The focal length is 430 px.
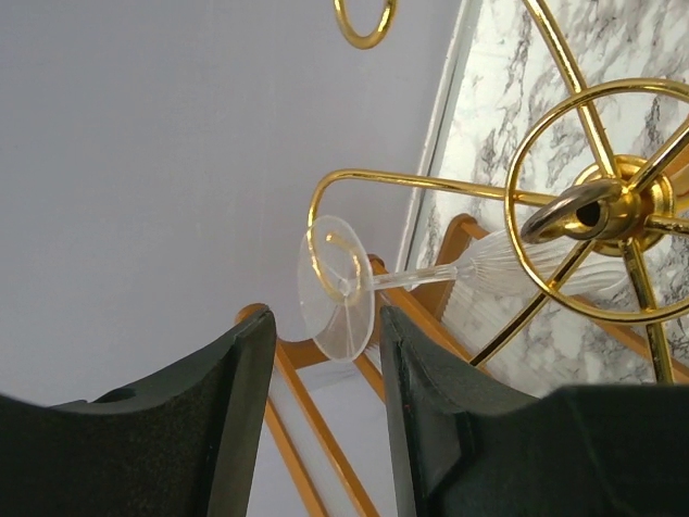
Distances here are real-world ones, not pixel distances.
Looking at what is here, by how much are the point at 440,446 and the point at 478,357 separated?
86mm

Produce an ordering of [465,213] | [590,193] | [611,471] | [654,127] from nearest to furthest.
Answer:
1. [611,471]
2. [590,193]
3. [654,127]
4. [465,213]

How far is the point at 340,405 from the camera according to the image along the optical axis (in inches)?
19.99

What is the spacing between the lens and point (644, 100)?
1.200 feet

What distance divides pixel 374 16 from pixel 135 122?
288 millimetres

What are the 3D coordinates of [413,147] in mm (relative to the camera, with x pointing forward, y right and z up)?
(607, 98, 158)

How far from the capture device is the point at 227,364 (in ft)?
0.308

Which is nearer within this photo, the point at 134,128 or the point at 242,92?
the point at 134,128

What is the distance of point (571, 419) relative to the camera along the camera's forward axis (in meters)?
0.033

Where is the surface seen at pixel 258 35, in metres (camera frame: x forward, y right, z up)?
(0.438, -0.089, 0.229)

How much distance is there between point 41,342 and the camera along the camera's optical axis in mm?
475

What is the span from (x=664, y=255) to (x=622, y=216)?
349mm

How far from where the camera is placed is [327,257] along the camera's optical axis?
0.600 ft

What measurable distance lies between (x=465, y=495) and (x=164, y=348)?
56.9 centimetres

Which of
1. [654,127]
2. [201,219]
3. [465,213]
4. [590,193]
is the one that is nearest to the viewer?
[590,193]

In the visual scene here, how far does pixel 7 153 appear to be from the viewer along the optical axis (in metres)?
0.380

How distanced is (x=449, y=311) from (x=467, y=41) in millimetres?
353

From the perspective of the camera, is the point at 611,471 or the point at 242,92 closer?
the point at 611,471

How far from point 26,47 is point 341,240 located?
0.359 metres

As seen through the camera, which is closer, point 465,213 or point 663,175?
point 663,175

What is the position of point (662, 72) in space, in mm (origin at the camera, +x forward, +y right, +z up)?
(353, 267, 156)

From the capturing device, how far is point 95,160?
418mm

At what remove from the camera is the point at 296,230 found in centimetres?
57.7
